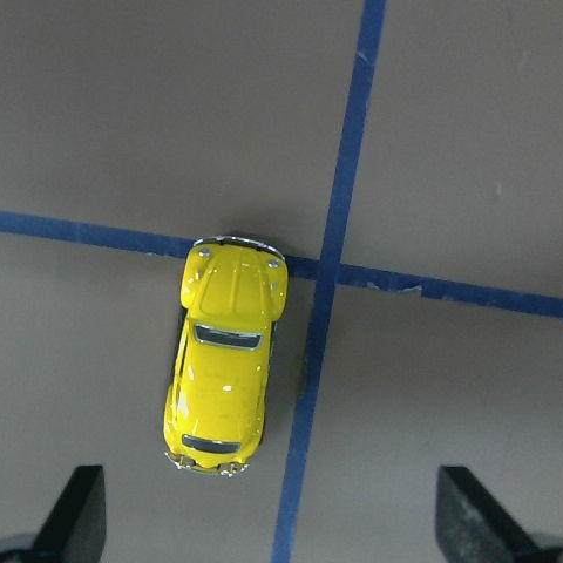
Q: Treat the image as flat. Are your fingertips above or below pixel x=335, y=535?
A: Above
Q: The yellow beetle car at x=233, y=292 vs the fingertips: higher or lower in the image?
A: Higher
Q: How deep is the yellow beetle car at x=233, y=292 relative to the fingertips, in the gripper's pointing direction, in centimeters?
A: Around 7.6 cm
